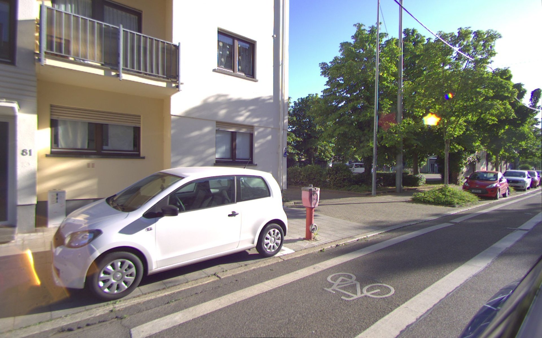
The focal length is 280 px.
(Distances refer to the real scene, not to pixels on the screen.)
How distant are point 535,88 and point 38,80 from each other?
2589cm

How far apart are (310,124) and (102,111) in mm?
35065

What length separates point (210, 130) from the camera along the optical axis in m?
8.32

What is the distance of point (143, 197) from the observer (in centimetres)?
380

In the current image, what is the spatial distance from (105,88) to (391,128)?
13.8m

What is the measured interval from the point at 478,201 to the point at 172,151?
533 inches

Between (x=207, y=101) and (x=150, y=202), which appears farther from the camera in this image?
(x=207, y=101)

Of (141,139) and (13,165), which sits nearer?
(13,165)

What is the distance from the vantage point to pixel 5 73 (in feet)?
17.9

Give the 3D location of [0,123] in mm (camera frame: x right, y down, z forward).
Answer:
(-5284, -808, 5552)

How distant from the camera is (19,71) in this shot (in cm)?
559

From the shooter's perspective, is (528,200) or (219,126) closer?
(219,126)

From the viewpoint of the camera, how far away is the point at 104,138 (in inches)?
288

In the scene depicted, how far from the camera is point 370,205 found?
34.8ft

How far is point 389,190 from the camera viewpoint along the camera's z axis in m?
15.1

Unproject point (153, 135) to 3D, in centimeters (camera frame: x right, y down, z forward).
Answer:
(-317, -83, 783)

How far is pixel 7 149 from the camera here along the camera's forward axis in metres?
5.61

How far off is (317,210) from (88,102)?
23.3 feet

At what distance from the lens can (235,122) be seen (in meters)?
8.93

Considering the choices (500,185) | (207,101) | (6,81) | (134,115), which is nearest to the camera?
(6,81)

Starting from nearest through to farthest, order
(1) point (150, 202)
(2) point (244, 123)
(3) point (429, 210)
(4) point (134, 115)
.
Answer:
(1) point (150, 202) < (4) point (134, 115) < (2) point (244, 123) < (3) point (429, 210)

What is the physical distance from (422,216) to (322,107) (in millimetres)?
8405

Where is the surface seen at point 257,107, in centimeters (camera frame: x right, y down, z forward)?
(-34, -189, 938)
